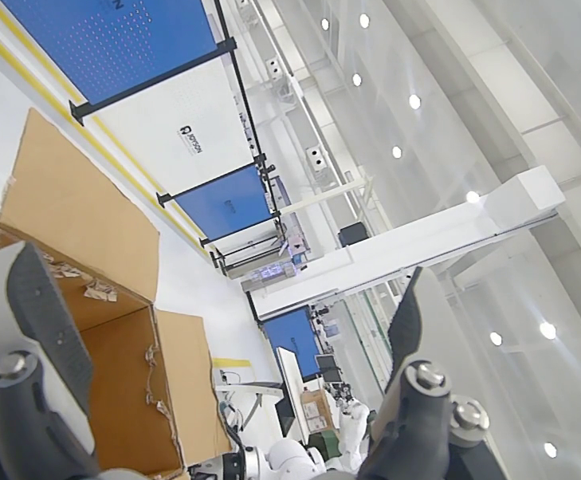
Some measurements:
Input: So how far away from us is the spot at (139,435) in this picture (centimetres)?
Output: Approx. 47.6 cm
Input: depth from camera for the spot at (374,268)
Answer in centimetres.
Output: Approx. 574.9 cm
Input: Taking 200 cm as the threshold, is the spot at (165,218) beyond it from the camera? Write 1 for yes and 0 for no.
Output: 1
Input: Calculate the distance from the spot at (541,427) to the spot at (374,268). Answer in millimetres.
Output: Approx. 3481 mm
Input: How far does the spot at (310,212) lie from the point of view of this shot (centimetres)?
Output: Approx. 704.0 cm
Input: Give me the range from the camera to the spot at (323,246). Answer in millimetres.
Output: Approx. 6816 mm
